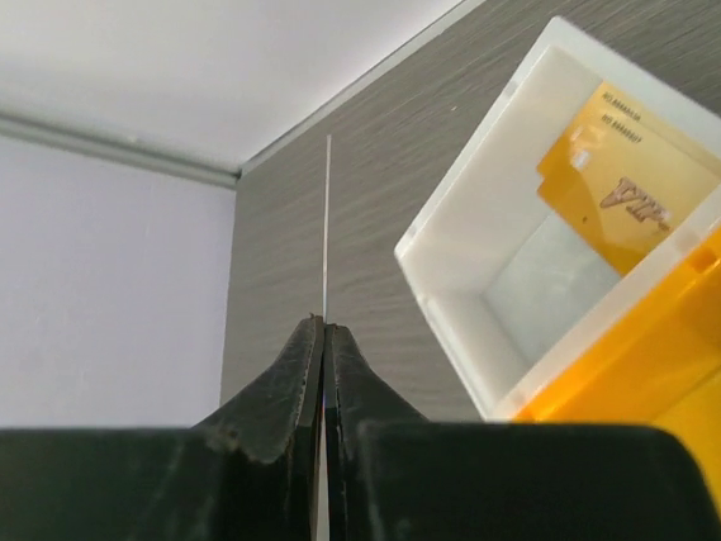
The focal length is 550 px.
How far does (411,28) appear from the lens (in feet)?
1.537

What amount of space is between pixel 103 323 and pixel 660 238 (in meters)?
0.649

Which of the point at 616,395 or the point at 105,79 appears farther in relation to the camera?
the point at 105,79

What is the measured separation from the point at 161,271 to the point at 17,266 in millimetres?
175

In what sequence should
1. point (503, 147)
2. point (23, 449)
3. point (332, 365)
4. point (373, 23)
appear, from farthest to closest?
point (373, 23) → point (503, 147) → point (332, 365) → point (23, 449)

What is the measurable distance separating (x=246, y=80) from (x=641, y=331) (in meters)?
0.482

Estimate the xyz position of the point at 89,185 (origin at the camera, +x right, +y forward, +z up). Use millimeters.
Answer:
(-357, 702, 112)

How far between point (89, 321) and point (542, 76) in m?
0.622

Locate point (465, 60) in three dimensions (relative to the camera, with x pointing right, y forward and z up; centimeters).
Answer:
(7.7, 41.1, 15.6)

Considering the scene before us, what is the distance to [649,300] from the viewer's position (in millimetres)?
191

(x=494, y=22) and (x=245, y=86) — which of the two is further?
(x=245, y=86)

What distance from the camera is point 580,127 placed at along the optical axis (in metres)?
0.271

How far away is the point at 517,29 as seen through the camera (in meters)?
0.372

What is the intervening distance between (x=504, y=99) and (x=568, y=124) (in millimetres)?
39

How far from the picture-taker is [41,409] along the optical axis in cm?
63.4

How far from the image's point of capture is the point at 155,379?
71.6cm

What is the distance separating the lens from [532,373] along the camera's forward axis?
22.4cm

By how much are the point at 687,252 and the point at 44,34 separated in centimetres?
54.9

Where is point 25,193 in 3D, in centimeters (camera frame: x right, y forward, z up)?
(-41.5, 65.6, 9.6)

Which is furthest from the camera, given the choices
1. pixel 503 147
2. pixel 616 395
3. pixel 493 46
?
pixel 493 46

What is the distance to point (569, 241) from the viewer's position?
1.001 ft

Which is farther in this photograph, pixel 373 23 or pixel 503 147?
pixel 373 23

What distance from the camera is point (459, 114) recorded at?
407 mm
